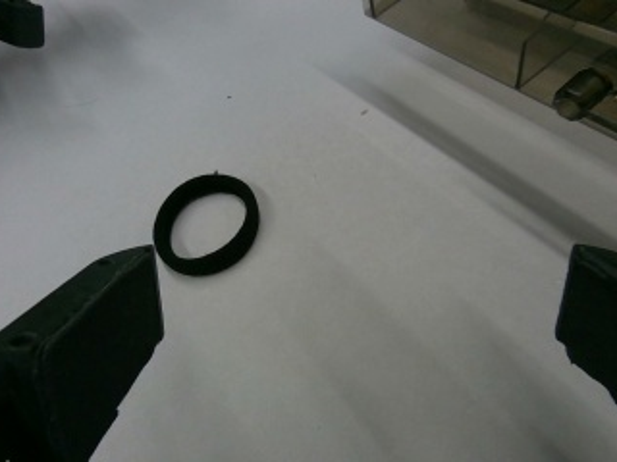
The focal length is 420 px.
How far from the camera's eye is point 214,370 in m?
0.139

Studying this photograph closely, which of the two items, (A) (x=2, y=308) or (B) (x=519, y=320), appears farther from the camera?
(A) (x=2, y=308)

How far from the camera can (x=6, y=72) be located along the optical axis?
0.299 meters

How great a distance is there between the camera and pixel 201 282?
0.159 meters

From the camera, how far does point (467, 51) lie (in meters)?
0.141

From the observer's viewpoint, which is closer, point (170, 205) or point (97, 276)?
point (97, 276)

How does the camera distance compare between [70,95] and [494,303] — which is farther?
[70,95]

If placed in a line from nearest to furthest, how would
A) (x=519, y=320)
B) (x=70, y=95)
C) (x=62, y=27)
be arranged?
1. (x=519, y=320)
2. (x=70, y=95)
3. (x=62, y=27)

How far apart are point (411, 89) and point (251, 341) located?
13.4cm

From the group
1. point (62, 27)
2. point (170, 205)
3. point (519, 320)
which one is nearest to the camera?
point (519, 320)

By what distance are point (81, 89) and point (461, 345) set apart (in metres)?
0.262

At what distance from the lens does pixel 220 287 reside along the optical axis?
0.156 m

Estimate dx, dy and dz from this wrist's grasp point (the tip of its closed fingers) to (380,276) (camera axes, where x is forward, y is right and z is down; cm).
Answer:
(3.2, 1.3, 0.9)

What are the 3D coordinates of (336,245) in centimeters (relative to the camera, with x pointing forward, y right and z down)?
(15.5, 1.0, 0.5)

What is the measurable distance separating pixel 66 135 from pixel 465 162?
0.212m

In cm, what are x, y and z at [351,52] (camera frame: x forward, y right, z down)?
(22.1, 2.3, -9.5)

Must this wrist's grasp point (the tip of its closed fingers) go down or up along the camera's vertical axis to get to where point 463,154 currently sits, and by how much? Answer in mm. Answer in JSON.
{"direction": "up", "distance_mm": 37}

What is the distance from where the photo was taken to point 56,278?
0.177m

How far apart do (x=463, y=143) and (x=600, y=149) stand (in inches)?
1.94

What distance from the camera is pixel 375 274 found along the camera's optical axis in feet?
0.476

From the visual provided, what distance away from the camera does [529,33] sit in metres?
0.117

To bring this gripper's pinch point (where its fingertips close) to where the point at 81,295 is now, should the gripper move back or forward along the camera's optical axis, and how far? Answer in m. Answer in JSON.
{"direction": "back", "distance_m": 0.043}

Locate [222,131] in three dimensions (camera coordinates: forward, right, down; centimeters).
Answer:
(20.7, -4.2, -4.9)

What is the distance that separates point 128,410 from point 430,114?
0.164 m

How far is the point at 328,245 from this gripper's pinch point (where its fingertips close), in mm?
44

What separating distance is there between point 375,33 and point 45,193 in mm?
190

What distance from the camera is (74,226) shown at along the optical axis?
0.193 m
